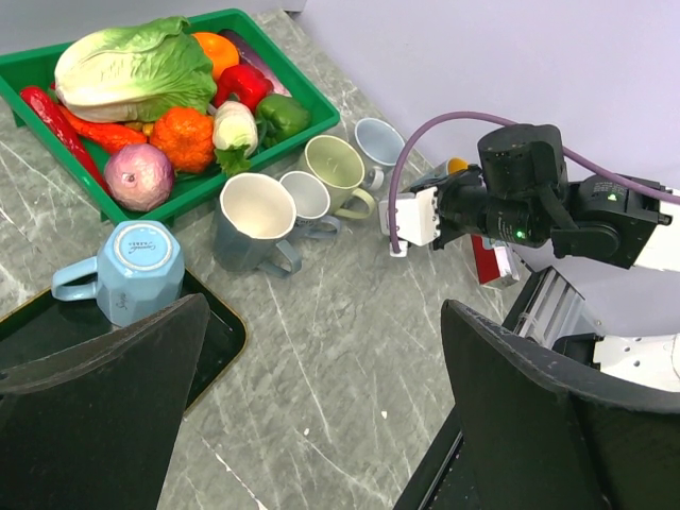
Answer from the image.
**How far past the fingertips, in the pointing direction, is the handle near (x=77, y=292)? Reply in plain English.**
Projected onto the approach axis, the distance from the fingertips to the handle near (x=77, y=292) comes to 14.7 cm.

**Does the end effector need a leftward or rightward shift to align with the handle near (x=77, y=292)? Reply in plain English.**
In this image, the handle near (x=77, y=292) sits on the gripper's left.

